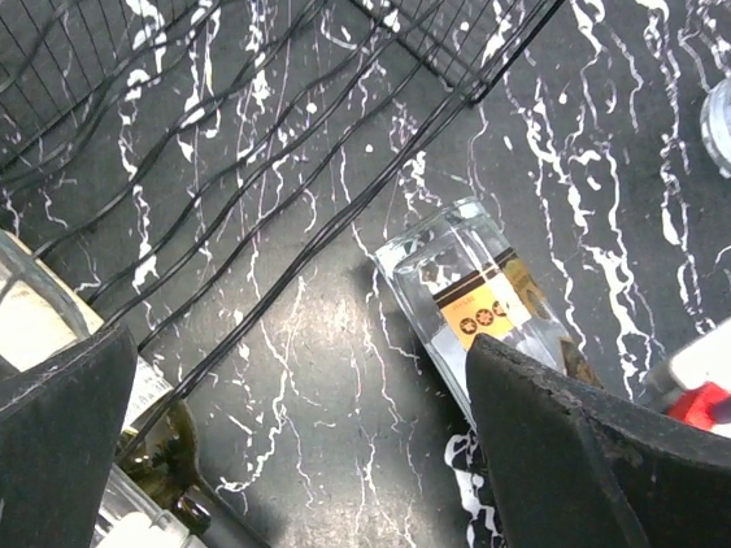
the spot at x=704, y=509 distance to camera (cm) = 6
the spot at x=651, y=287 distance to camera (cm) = 42
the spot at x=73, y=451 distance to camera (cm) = 11
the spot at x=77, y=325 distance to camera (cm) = 19
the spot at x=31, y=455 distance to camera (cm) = 9
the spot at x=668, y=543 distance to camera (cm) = 7
